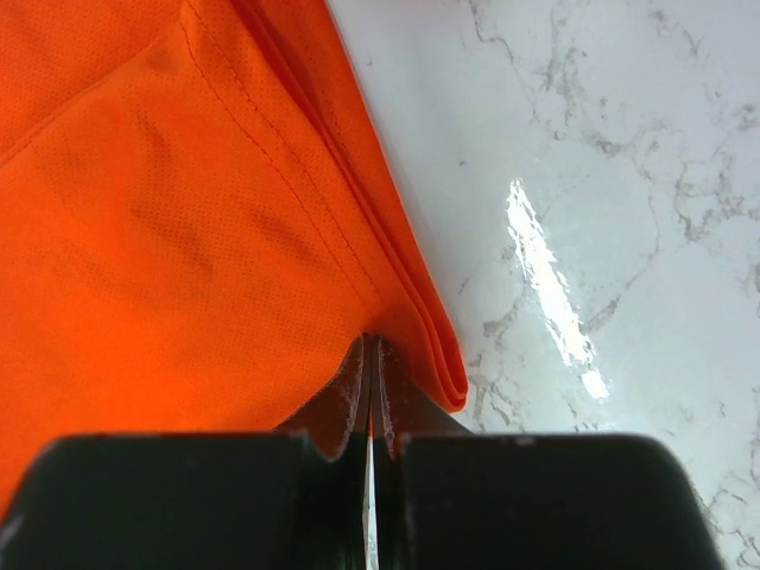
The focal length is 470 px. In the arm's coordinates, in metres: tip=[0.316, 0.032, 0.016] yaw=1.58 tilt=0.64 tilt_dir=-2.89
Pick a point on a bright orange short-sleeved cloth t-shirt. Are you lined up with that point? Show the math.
Bright orange short-sleeved cloth t-shirt: pixel (204, 228)
Spot straight below the gripper: (374, 346)
Gap right in the picture ≈ -0.053 m
Gap up in the picture ≈ 0.038 m
Picture right, in the arm's axes = (cos(yaw), sin(yaw)) = (cos(1.58), sin(1.58)) = (-0.009, 1.000)
Picture up, in the arm's axes = (-sin(yaw), cos(yaw)) = (-1.000, -0.009)
Move = gap right × picture right + gap up × picture up = -0.053 × (-0.009, 1.000) + 0.038 × (-1.000, -0.009) = (-0.038, -0.053) m
Goal = tip + move = (0.316, 0.032) + (-0.038, -0.053) = (0.278, -0.021) m
Distance to move = √((-0.038)² + (-0.053)²) = 0.065 m
Lined up (within 0.02 m)? 0.065 ≥ 0.02, so no
